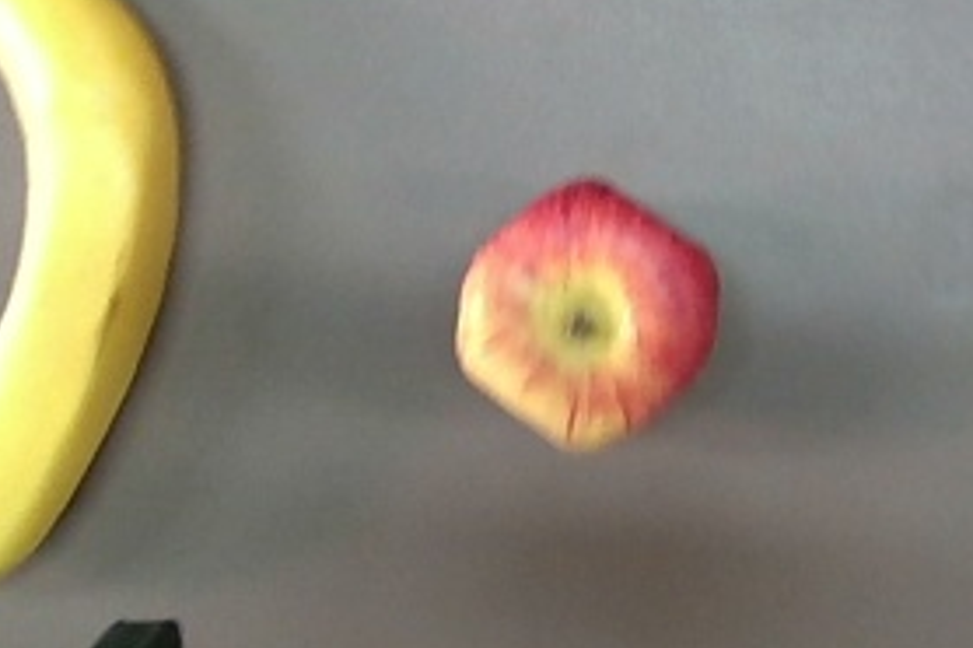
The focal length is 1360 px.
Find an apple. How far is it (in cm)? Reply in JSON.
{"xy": [586, 299], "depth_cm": 34.4}
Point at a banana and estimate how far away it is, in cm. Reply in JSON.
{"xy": [64, 43], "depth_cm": 37.7}
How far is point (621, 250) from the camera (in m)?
0.34
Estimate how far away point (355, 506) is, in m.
0.40
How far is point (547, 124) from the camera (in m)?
0.40
